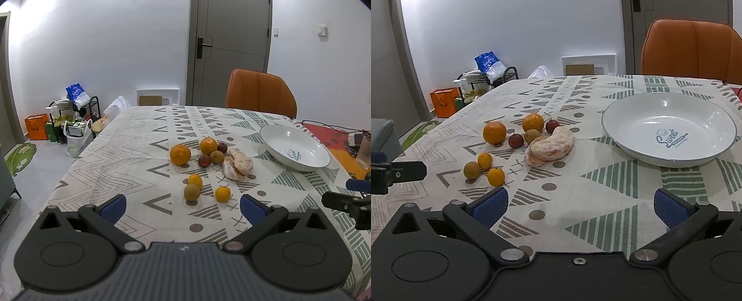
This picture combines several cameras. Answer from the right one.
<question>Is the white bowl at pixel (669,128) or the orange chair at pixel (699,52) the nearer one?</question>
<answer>white bowl</answer>
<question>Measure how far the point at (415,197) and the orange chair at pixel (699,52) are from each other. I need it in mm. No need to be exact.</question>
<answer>959</answer>
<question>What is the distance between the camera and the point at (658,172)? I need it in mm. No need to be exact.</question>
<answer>269</answer>
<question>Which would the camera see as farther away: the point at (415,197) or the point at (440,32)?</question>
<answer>point at (440,32)</answer>
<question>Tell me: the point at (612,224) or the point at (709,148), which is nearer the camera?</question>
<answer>point at (612,224)</answer>
